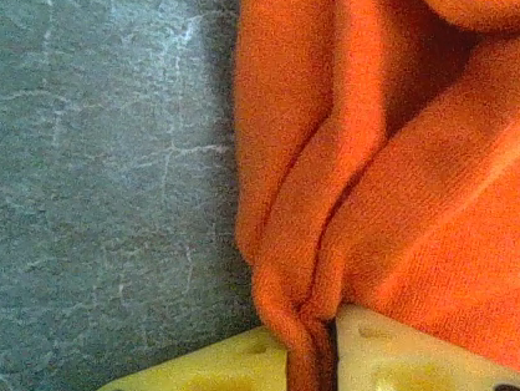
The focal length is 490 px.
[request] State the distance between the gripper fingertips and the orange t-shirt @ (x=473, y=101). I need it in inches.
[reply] 2.1in
